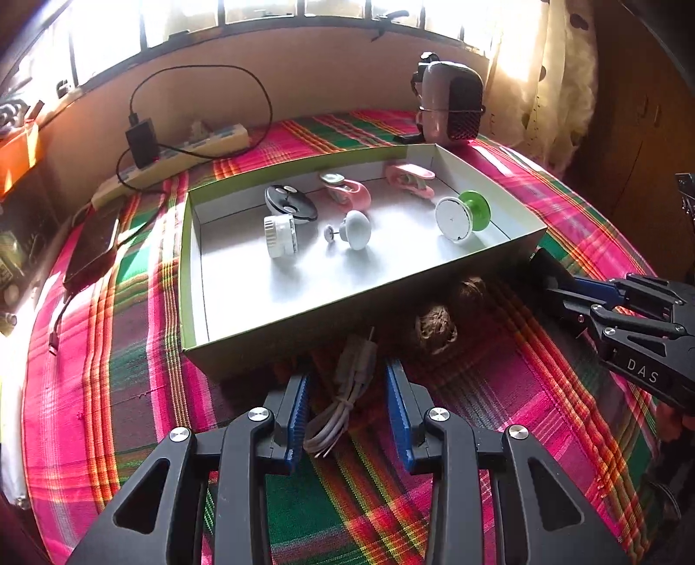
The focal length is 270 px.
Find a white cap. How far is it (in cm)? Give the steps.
Position in the image: (281, 236)
Edge pixels: (277, 215), (283, 255)
Apparent size = √((283 − 277)² + (255 − 215)²) = 40 px
Actual size ≈ 2.5 cm
Depth = focal length × actual size / apparent size = 270 × 2.5 / 40 = 16.9 cm
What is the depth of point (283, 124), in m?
0.397
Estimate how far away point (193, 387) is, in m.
0.119
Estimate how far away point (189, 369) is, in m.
0.125
